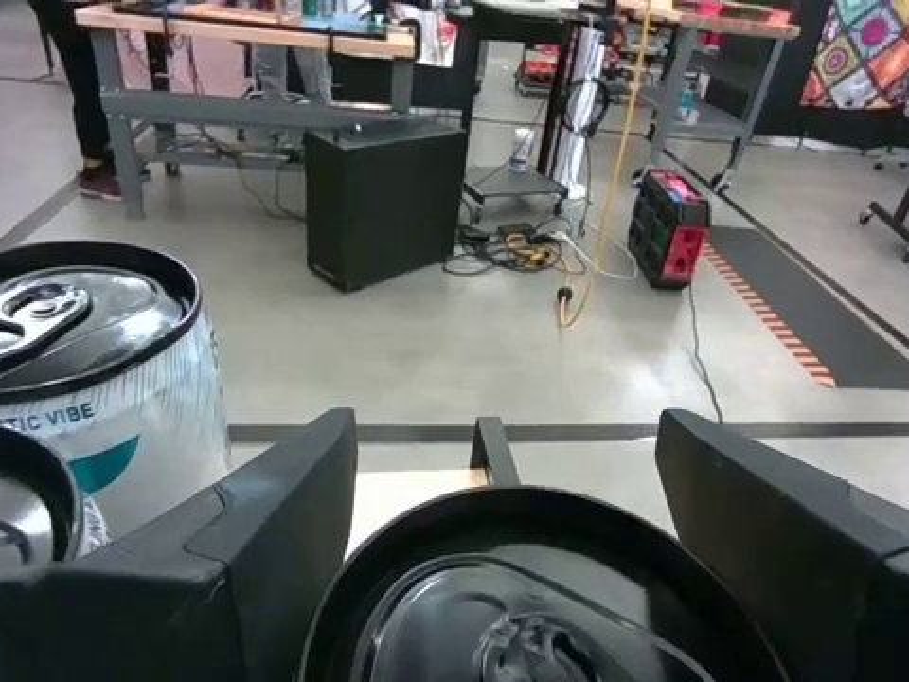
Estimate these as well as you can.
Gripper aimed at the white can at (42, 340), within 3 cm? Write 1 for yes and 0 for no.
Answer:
0
